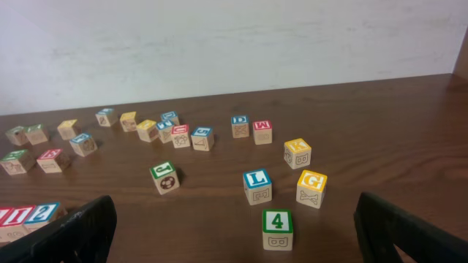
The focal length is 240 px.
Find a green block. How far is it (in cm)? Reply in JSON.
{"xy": [163, 169], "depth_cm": 33.8}
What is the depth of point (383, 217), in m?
0.076
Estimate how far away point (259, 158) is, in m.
0.383
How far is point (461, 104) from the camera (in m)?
0.470
